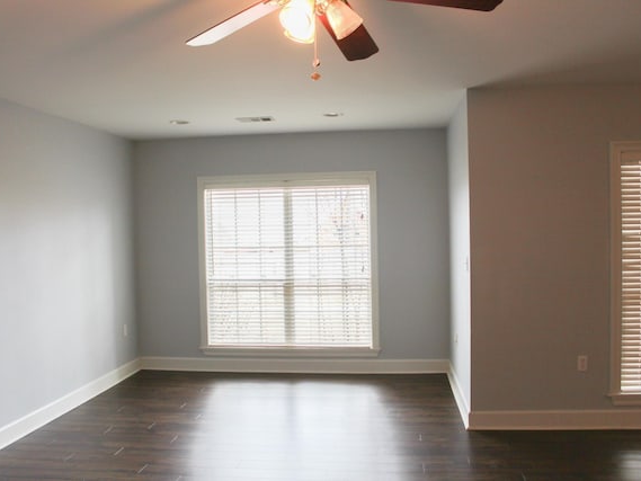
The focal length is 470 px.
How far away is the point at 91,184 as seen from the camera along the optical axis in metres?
4.35

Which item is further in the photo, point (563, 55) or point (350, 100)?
point (350, 100)

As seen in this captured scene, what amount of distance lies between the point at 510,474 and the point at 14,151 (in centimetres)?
398

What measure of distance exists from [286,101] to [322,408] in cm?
245

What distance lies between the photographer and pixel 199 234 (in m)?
4.95

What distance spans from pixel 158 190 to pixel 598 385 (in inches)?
172

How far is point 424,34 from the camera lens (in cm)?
233

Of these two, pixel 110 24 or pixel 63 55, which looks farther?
pixel 63 55

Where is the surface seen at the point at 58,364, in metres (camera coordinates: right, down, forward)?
(-2.13, 1.01, 3.86)

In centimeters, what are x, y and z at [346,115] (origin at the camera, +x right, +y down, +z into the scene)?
(23, -108, 404)

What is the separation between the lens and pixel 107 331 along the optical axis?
455cm

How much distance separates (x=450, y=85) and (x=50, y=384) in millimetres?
3800

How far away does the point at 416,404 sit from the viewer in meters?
3.84

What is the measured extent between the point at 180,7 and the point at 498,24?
1464mm

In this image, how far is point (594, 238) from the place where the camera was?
3.26 m

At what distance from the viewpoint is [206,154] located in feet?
16.2

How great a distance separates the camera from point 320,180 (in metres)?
4.76

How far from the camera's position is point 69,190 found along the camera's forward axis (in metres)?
4.04

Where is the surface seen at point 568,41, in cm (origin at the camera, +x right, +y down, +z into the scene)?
(131, -105, 243)

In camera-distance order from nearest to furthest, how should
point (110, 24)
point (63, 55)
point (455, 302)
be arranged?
point (110, 24) → point (63, 55) → point (455, 302)

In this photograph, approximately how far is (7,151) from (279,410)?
9.19ft

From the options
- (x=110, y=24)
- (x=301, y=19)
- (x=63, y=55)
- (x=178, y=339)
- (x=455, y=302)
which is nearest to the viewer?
(x=301, y=19)

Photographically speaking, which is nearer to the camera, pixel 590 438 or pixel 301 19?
pixel 301 19
